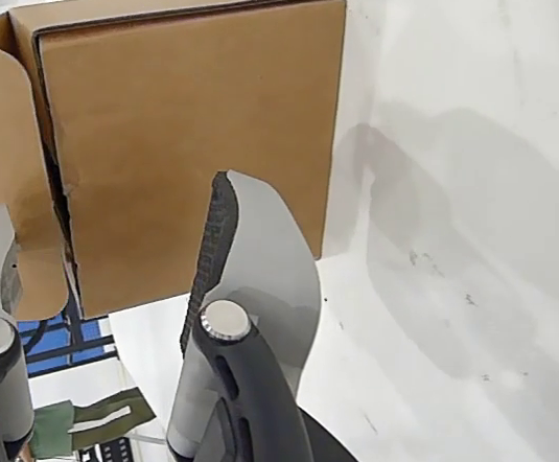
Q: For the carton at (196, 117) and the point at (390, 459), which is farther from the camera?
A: point at (390, 459)
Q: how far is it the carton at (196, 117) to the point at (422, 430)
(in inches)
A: 4.2
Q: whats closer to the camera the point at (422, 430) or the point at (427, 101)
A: point at (427, 101)
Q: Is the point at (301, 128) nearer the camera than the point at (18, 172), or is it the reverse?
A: point at (18, 172)
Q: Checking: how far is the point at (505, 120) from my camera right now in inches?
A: 4.3
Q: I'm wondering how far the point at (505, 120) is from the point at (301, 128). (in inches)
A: 2.1
